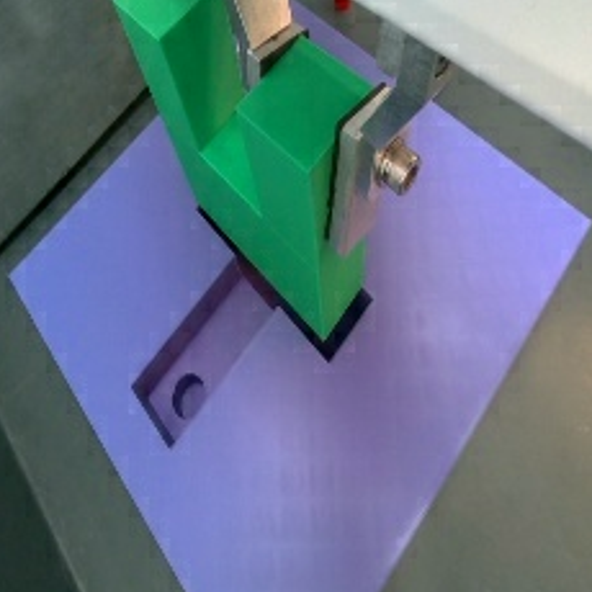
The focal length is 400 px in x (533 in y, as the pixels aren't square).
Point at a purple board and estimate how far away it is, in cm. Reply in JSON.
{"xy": [302, 474], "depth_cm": 18.1}
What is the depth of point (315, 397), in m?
0.191
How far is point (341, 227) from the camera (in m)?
0.128
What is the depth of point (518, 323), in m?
0.191
